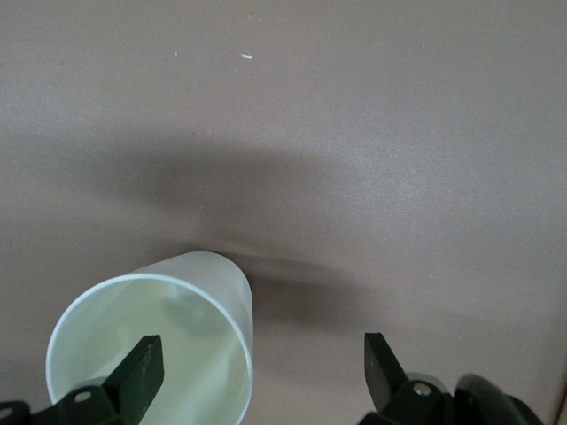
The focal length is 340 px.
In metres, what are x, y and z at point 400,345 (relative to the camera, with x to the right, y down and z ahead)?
(0.068, 0.078, 0.202)

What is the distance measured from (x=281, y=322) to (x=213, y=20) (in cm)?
17.4

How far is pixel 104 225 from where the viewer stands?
0.655ft

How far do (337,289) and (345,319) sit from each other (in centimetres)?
1.9

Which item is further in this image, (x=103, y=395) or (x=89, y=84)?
(x=89, y=84)

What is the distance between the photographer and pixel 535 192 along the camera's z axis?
19.0 cm

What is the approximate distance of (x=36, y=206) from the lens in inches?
7.86

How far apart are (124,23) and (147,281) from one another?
14.4 cm

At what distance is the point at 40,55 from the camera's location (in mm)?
190

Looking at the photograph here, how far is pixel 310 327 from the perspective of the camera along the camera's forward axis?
0.665 feet

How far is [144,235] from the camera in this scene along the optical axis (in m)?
0.200

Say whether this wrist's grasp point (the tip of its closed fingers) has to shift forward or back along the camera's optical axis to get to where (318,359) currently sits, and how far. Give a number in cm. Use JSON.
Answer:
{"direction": "forward", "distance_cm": 4.1}

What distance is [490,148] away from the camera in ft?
0.616

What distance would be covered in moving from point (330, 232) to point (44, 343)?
0.618 ft

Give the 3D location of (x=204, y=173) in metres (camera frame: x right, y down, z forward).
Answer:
(-0.046, -0.023, 0.195)

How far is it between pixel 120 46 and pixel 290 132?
0.345ft

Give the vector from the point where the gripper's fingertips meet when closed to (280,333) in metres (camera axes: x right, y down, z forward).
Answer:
(0.008, 0.011, 0.040)

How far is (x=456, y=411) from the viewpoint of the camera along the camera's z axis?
10.0 cm

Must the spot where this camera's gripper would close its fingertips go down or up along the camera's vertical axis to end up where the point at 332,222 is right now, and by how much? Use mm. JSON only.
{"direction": "up", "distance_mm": 55}

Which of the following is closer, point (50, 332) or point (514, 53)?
point (514, 53)

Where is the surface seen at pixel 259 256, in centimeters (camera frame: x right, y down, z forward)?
(-1.5, 2.5, 19.9)

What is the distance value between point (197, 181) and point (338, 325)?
0.118 metres

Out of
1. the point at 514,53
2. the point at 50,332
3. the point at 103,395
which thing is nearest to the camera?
the point at 103,395

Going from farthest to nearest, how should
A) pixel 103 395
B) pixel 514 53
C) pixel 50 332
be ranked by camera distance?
1. pixel 50 332
2. pixel 514 53
3. pixel 103 395

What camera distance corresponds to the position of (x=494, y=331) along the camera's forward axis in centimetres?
19.9

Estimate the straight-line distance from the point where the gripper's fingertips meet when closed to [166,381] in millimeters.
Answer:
52
